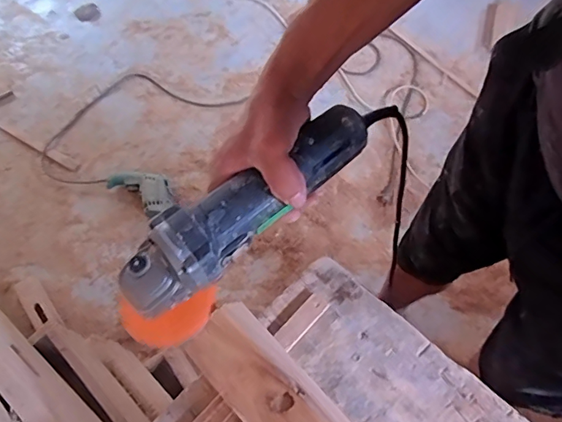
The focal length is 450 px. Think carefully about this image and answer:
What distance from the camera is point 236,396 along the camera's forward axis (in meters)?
0.410

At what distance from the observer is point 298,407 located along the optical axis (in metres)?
0.393

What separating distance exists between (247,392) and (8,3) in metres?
2.017

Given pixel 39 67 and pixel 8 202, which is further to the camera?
pixel 39 67

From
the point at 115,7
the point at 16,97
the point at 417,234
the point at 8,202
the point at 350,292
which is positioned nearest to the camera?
the point at 350,292

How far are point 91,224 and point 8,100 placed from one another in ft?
1.987

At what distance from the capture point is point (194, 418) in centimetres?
44.6

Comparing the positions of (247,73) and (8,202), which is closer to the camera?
(8,202)

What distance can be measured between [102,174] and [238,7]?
33.01 inches

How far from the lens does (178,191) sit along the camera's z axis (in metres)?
1.339

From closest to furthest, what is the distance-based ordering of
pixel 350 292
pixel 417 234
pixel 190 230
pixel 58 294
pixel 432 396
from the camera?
pixel 190 230
pixel 432 396
pixel 350 292
pixel 417 234
pixel 58 294

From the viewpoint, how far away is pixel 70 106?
1.528m

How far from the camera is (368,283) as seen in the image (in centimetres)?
125.8

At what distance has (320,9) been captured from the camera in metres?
0.374

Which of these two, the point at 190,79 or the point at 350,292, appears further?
the point at 190,79

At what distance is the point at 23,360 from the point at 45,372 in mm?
38

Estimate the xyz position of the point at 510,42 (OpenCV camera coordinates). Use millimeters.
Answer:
(249, -184, 528)

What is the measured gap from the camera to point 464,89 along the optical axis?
1591 mm

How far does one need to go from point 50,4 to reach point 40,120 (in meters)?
0.581

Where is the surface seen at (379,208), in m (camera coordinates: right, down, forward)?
(0.281, -0.008, 1.354)

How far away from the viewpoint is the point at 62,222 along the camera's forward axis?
133.0 cm

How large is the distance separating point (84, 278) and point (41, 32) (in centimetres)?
107.9

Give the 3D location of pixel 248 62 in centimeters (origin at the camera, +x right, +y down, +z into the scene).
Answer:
(-11.7, -52.0, 159.5)
